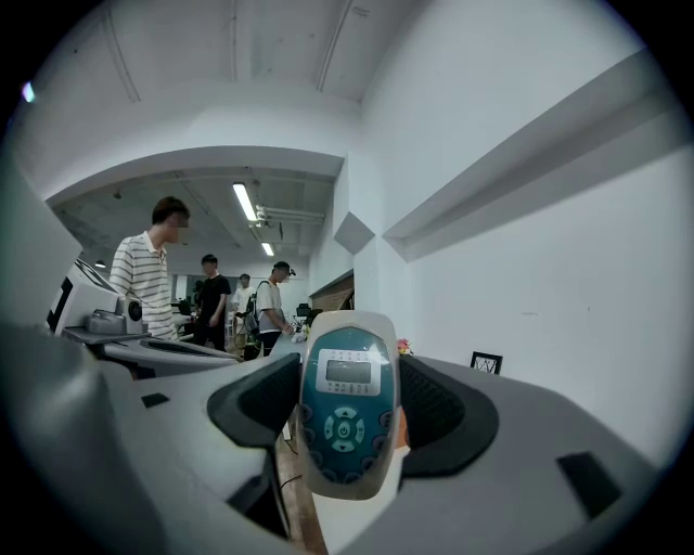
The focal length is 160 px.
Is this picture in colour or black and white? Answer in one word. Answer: Colour
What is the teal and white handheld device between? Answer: The two black gripper pads
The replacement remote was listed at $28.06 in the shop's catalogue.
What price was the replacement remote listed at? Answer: $28.06
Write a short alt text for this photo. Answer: A gripper holds a teal and white remote control in a white-walled room with several people in the background.
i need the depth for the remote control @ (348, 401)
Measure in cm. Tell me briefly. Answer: Maybe 7.2 cm.
